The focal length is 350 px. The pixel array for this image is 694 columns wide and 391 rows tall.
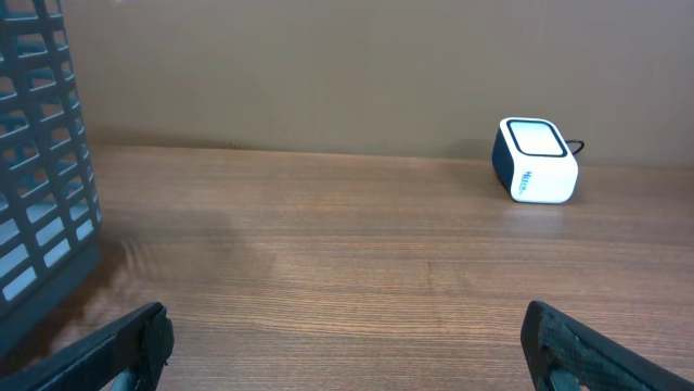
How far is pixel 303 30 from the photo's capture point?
0.542 metres

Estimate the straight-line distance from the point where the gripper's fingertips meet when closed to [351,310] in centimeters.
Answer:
23.7

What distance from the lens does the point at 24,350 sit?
27.4 cm

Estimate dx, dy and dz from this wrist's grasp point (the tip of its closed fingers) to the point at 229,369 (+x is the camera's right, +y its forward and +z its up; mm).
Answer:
(-89, 171, -98)

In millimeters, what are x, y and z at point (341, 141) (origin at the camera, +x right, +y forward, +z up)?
(-12, 631, 98)

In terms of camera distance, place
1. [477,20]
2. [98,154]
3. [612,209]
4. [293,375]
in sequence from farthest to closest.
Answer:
[98,154], [477,20], [612,209], [293,375]

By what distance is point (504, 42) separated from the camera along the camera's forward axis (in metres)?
0.542

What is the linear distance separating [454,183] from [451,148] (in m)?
0.110

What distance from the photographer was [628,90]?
0.571 meters

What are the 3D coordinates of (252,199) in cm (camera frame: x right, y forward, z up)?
(-13.1, 48.3, -0.4)

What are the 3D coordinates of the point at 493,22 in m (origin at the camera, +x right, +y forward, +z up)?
(0.221, 0.528, 0.263)

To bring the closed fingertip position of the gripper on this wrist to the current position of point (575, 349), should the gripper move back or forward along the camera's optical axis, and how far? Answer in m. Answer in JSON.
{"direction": "back", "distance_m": 0.022}

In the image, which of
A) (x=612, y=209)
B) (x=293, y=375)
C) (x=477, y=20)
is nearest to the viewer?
(x=293, y=375)

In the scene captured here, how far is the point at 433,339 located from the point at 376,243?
0.443 ft

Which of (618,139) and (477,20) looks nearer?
(477,20)

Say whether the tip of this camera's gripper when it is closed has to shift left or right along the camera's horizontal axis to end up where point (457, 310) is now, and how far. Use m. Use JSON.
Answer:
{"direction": "right", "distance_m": 0.102}

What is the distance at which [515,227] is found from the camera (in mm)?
447

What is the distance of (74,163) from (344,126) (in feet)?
1.308

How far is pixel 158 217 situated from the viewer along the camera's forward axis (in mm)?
439

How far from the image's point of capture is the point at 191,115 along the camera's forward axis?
2.020 ft

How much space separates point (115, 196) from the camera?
18.86 inches

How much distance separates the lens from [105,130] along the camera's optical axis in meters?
0.632

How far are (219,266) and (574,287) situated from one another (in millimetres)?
366

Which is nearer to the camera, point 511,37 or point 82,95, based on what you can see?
point 511,37

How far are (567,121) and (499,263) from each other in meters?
0.364

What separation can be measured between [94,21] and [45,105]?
0.354m

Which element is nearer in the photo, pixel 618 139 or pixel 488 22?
pixel 488 22
